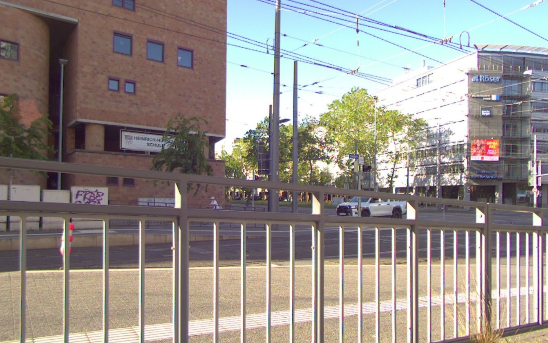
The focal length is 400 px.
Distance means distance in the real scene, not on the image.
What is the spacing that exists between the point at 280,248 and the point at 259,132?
6246 centimetres

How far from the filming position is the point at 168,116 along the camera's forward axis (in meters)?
25.6

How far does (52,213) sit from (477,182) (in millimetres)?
76134

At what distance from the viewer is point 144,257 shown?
8284 millimetres

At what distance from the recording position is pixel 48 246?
9653 millimetres

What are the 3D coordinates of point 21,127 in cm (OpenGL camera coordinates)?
(-1334, 224, -2032)

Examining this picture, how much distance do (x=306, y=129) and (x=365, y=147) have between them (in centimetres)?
1194

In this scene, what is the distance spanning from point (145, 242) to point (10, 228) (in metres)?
4.32

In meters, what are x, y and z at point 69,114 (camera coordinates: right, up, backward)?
(-14.83, 3.95, -28.17)

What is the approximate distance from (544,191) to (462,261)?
76.7 m

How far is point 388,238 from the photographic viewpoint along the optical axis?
44.4ft

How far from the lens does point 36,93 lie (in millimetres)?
26298

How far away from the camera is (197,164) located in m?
27.0

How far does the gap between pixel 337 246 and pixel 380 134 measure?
59.5 m

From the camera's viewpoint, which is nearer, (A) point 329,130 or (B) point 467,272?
(B) point 467,272

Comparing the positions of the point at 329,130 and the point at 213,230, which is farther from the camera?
the point at 329,130

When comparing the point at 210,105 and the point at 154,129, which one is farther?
the point at 210,105

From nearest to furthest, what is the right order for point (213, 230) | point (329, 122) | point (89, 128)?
point (213, 230) < point (89, 128) < point (329, 122)

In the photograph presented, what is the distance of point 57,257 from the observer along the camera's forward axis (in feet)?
25.3

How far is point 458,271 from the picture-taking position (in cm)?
649

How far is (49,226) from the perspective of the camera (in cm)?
1213

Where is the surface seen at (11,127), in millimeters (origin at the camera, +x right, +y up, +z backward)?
(-13647, 2186, -19987)

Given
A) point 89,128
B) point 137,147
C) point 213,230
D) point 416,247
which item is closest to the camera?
point 416,247
